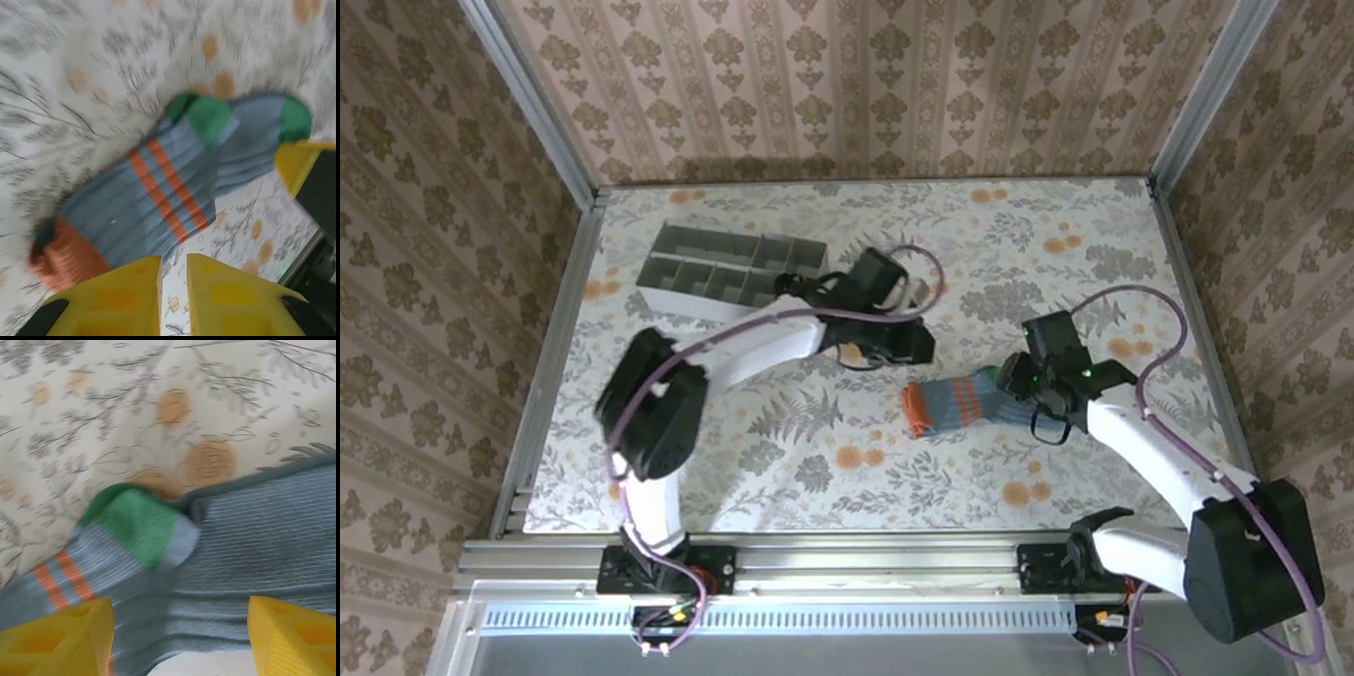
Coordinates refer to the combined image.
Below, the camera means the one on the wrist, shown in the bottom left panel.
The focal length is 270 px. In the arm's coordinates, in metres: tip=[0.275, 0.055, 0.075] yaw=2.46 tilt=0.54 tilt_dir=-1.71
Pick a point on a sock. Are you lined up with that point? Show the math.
Sock: at (266, 549)
Going straight down, the gripper lands at: (208, 577)
Offset right in the image ≈ 0.029 m
Offset up in the image ≈ 0.015 m
Image right, in the arm's axes = (cos(yaw), sin(yaw)) = (cos(2.46), sin(2.46)) = (-0.777, 0.630)
Image up, in the arm's axes = (-sin(yaw), cos(yaw)) = (-0.630, -0.777)
Move = offset right × image right + offset up × image up = 0.029 × (-0.777, 0.630) + 0.015 × (-0.630, -0.777) = (-0.032, 0.007) m
Goal = tip + move = (0.275, 0.055) + (-0.032, 0.007) = (0.243, 0.062) m
Length of the move = √((-0.032)² + 0.007²) = 0.033 m
Lined up (within 0.02 m)? 0.033 ≥ 0.02, so no
